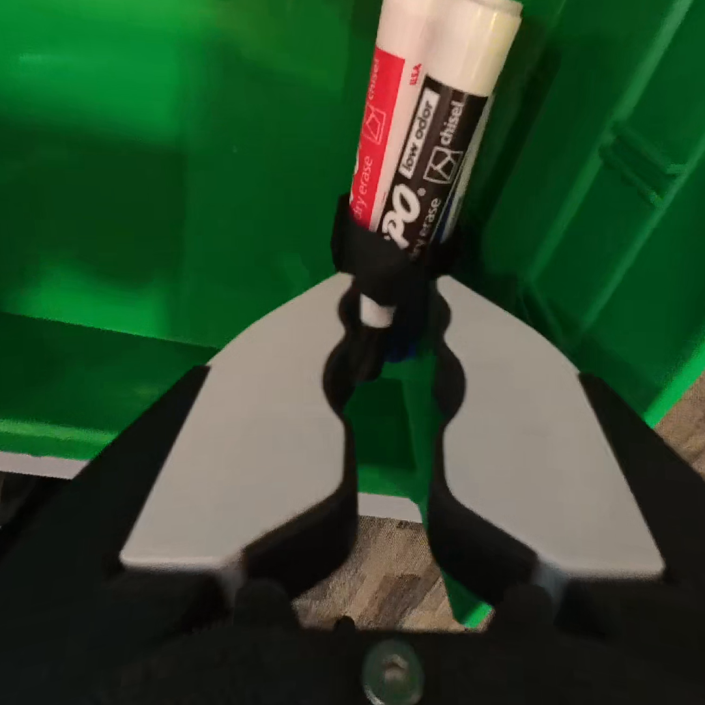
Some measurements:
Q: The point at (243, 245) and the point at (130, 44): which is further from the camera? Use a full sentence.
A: In terms of distance to the camera, between the point at (243, 245) and the point at (130, 44) the larger belongs to the point at (243, 245).
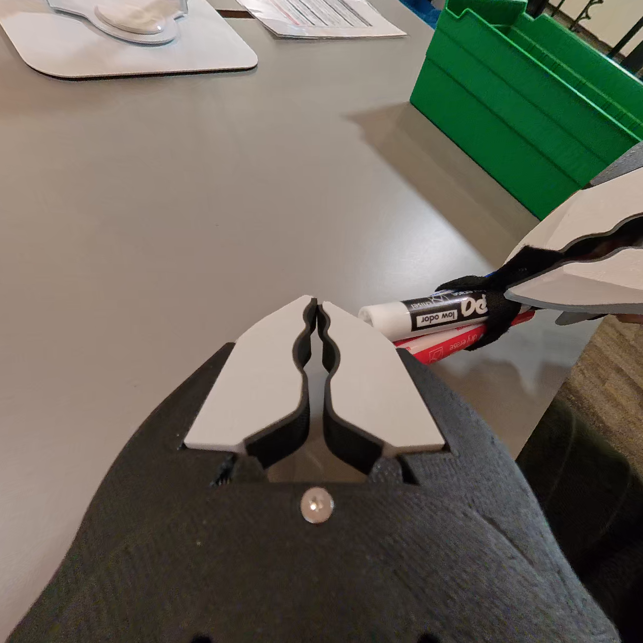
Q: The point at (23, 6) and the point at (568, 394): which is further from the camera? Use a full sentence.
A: In terms of distance to the camera, between the point at (23, 6) and the point at (568, 394) the larger belongs to the point at (568, 394).
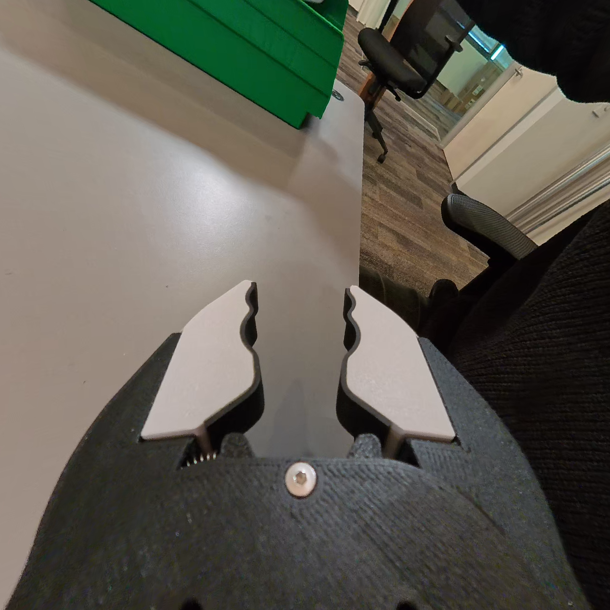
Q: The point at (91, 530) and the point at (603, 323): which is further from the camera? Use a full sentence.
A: In terms of distance to the camera, between the point at (91, 530) and the point at (603, 323) the larger belongs to the point at (603, 323).
